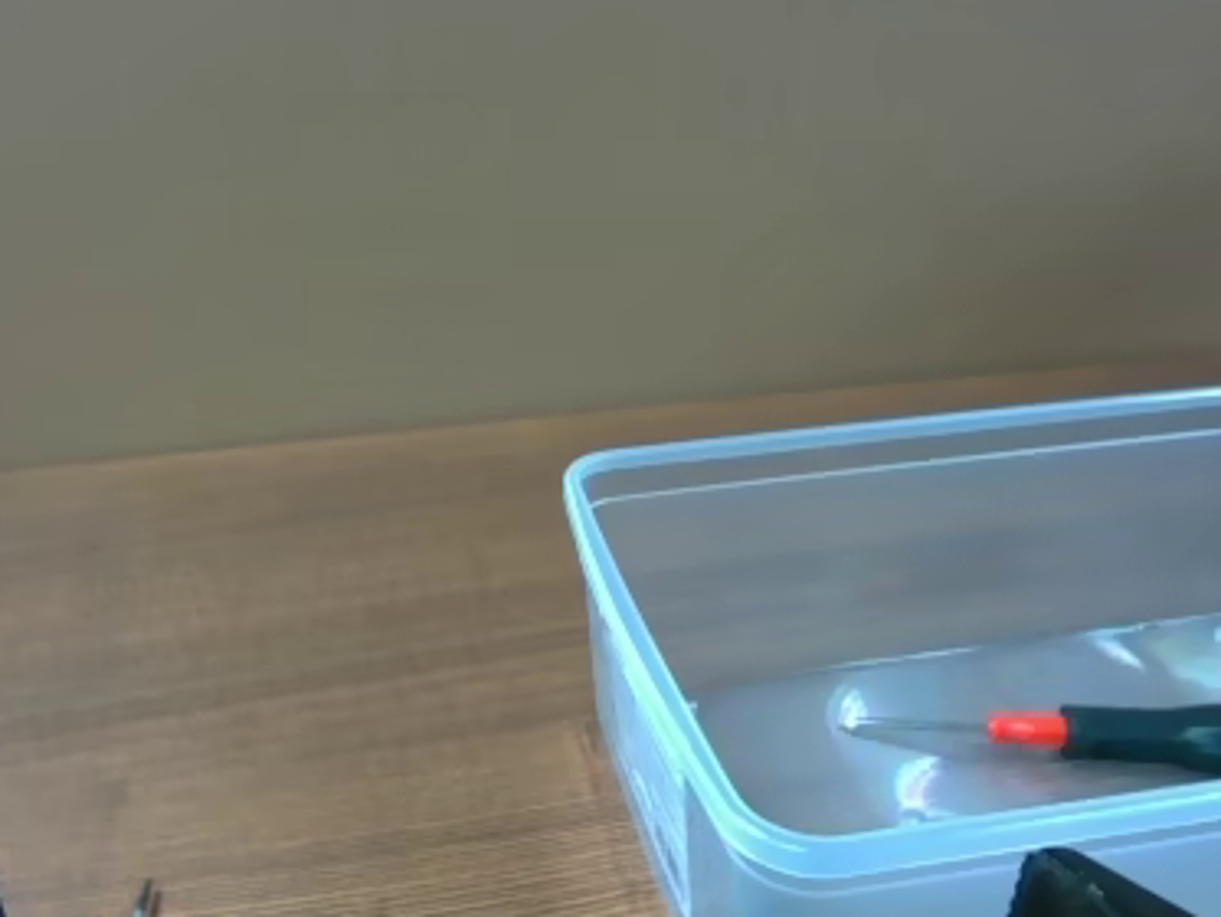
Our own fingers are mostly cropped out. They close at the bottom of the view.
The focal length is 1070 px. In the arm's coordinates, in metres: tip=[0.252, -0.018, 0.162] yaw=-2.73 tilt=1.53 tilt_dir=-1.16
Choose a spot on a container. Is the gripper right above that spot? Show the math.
Container: pixel (954, 849)
Going straight down, the gripper lands: below the picture
Gap right in the picture: about 0.080 m
Gap up in the picture: about 0.076 m
Picture right, in the arm's axes = (cos(yaw), sin(yaw)) = (cos(-2.73), sin(-2.73)) = (-0.916, -0.400)
Picture up, in the arm's axes = (-sin(yaw), cos(yaw)) = (0.400, -0.916)
Move = gap right * picture right + gap up * picture up = 0.080 * (-0.916, -0.400) + 0.076 * (0.400, -0.916) = (-0.043, -0.102) m
Goal = tip + move = (0.252, -0.018) + (-0.043, -0.102) = (0.209, -0.120) m
Length of the move = sqrt((-0.043)^2 + (-0.102)^2) = 0.111 m
Lined up (within 0.02 m)? 0.111 >= 0.02, so no
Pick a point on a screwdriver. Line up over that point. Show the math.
Screwdriver: pixel (1150, 735)
Going straight down, the gripper lands: below the picture
Gap right in the picture: about 0.202 m
Gap up in the picture: about 0.201 m
Picture right, in the arm's axes = (cos(yaw), sin(yaw)) = (cos(-2.73), sin(-2.73)) = (-0.916, -0.400)
Picture up, in the arm's axes = (-sin(yaw), cos(yaw)) = (0.400, -0.916)
Move = gap right * picture right + gap up * picture up = 0.202 * (-0.916, -0.400) + 0.201 * (0.400, -0.916) = (-0.105, -0.265) m
Goal = tip + move = (0.252, -0.018) + (-0.105, -0.265) = (0.147, -0.283) m
Length of the move = sqrt((-0.105)^2 + (-0.265)^2) = 0.285 m
Lined up before moving (within 0.02 m)? 0.285 >= 0.02, so no
